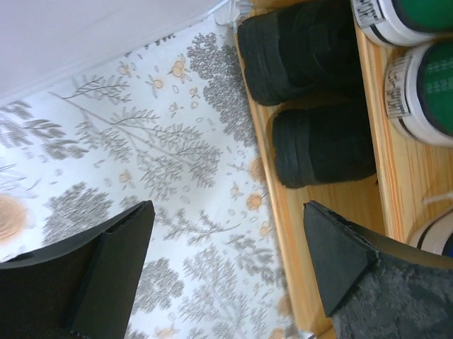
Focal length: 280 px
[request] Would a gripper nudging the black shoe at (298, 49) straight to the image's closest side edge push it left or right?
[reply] Right.
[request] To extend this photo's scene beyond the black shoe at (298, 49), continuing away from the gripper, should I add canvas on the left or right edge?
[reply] Right.
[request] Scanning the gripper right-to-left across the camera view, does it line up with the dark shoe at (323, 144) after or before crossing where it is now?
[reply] Before.
